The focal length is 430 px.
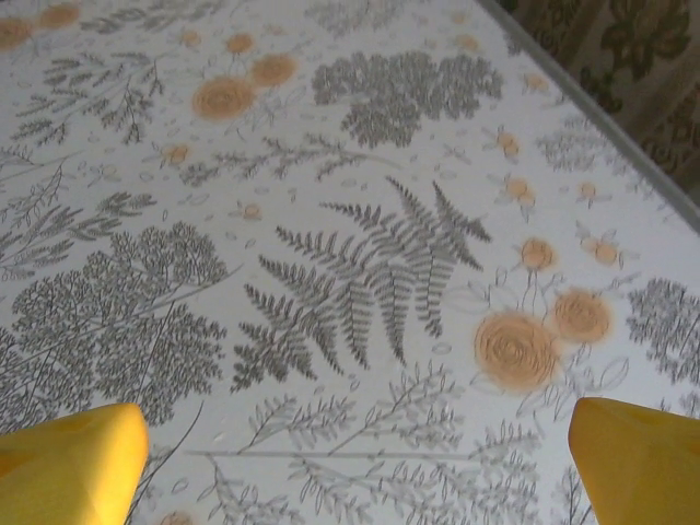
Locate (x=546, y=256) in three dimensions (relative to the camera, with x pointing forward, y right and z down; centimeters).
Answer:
(23.5, 10.7, -0.3)

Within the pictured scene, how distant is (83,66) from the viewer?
298 mm

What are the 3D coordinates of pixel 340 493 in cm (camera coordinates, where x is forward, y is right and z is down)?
(18.2, -0.5, 9.9)

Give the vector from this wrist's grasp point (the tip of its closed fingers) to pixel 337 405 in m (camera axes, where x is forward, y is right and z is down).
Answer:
(0.105, -0.009, 0.031)

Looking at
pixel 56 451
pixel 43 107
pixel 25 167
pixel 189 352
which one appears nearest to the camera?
pixel 56 451

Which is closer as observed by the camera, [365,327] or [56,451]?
[56,451]

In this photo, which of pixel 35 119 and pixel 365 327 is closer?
pixel 365 327

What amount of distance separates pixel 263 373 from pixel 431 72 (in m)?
0.231

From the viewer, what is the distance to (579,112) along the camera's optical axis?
28.4 cm

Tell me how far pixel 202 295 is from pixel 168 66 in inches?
7.15

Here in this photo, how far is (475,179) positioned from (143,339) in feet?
0.669

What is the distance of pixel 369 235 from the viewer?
9.42 inches

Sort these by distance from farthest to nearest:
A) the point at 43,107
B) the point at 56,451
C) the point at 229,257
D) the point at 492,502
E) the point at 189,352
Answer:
the point at 43,107 → the point at 229,257 → the point at 189,352 → the point at 492,502 → the point at 56,451

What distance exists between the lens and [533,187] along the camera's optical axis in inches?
10.06

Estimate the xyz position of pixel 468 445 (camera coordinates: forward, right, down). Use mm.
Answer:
(191, 52, 83)

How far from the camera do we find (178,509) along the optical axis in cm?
17.9

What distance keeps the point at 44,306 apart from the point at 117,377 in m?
0.059

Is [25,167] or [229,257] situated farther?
[25,167]

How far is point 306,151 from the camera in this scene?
0.871 ft

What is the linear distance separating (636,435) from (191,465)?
0.175 metres

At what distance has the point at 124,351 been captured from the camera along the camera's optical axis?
0.683 feet

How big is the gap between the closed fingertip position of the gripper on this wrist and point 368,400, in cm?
11.0

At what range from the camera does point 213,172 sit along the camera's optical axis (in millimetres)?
258

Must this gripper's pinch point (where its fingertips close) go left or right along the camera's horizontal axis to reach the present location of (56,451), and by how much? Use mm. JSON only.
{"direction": "left", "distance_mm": 51}

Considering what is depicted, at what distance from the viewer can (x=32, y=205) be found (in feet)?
0.805

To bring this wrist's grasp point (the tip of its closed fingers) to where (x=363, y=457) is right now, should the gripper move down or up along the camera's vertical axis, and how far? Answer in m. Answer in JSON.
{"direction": "down", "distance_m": 0.051}

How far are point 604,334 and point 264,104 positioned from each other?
0.802 ft
